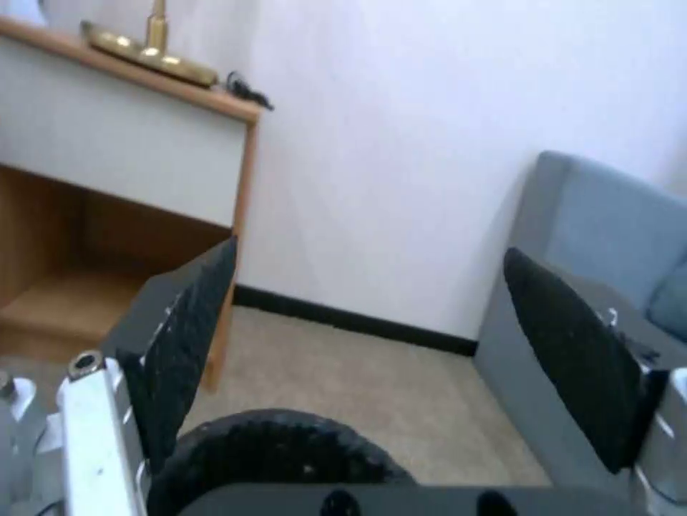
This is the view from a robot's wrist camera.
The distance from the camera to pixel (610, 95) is 107.0 centimeters.
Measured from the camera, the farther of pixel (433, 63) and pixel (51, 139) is pixel (433, 63).
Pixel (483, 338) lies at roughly 116.3 centimeters from the camera.
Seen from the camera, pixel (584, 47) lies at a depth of 102.0 centimeters.
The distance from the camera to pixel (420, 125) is 99.7 centimeters.
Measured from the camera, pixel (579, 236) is 99.0 centimeters away.
